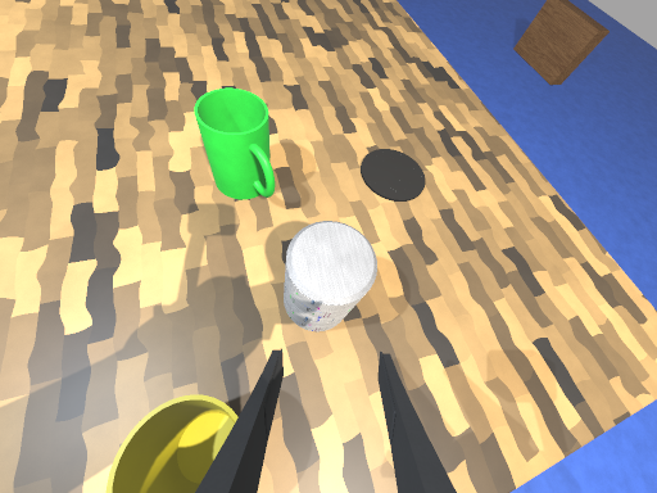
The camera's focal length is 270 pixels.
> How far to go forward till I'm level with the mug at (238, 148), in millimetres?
201
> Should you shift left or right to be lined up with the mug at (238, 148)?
left
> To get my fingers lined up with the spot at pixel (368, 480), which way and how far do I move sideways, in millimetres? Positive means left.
-33
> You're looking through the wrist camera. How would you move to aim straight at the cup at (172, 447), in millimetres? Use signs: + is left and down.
128, 136
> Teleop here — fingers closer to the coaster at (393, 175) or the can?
can
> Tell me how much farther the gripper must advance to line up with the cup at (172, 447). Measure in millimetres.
56
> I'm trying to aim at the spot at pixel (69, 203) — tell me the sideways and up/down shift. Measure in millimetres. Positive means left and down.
306, -33
